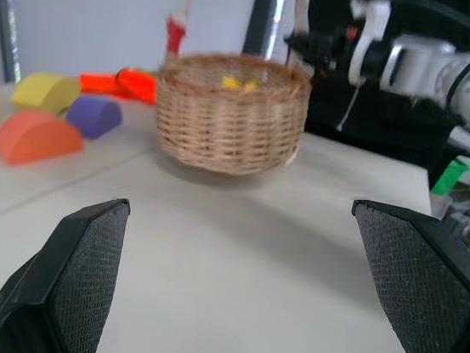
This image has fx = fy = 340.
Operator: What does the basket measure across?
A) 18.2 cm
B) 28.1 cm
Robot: A
